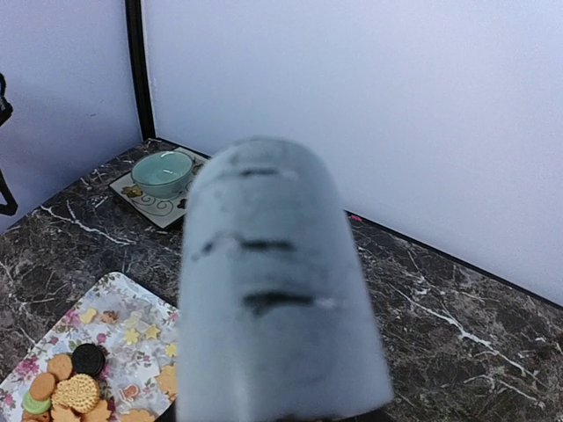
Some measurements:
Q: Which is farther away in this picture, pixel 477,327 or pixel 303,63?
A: I'd go with pixel 303,63.
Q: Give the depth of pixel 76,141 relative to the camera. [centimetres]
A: The depth is 61.0 cm.
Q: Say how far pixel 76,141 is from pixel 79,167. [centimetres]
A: About 6.8 cm.
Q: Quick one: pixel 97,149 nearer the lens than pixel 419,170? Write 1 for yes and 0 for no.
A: 0
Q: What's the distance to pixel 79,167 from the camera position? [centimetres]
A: It's roughly 64.5 cm from the lens.
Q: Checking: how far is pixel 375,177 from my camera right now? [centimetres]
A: 52.2 cm, roughly.
